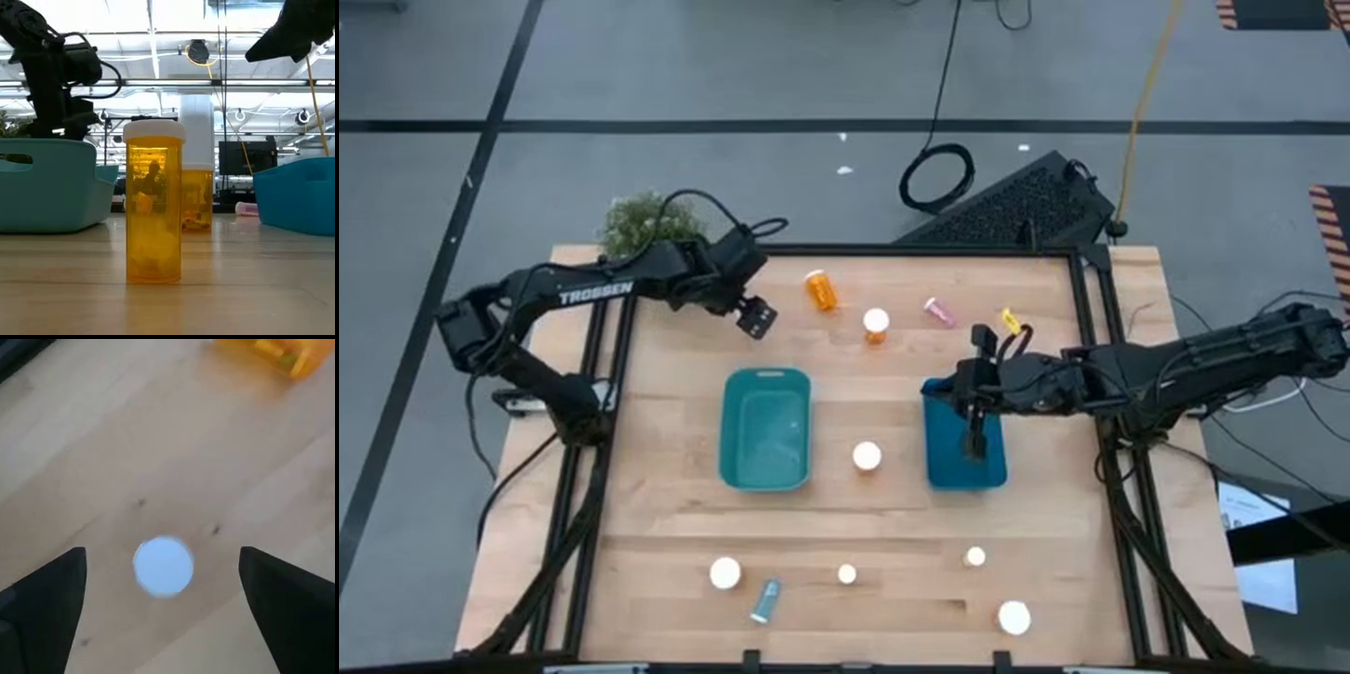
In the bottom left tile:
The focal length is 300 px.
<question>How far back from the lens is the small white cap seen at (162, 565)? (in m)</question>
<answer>It's about 0.133 m away.</answer>
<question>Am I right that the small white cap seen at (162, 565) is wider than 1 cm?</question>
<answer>yes</answer>
